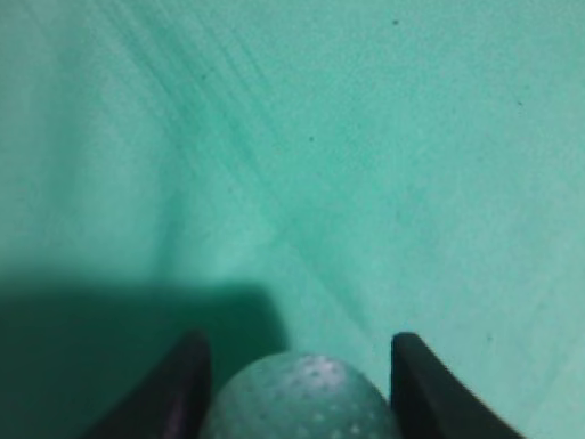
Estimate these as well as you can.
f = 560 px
Does the surface at x=506, y=413 lie farther from the camera than the surface at x=330, y=422? True or false? -> True
is the ball @ x=305, y=435 further away than 6.8 cm from cam
True or false? -> True
Pick the farther one: the surface at x=551, y=184 or the surface at x=95, y=435. -> surface at x=551, y=184
If I'm looking through this camera, how far away is the surface at x=511, y=381? Answer in cm. Number only. -> 16.4
Compute the norm of the vector from the ball @ x=305, y=435 to the surface at x=476, y=331. Answer in cm. Number only. -> 9.1
Please report the distance between the lens and the surface at x=476, y=331. Answer in cm. Number only. -> 16.4
Say the depth of the surface at x=495, y=262. Answer in cm. Number only. -> 16.7
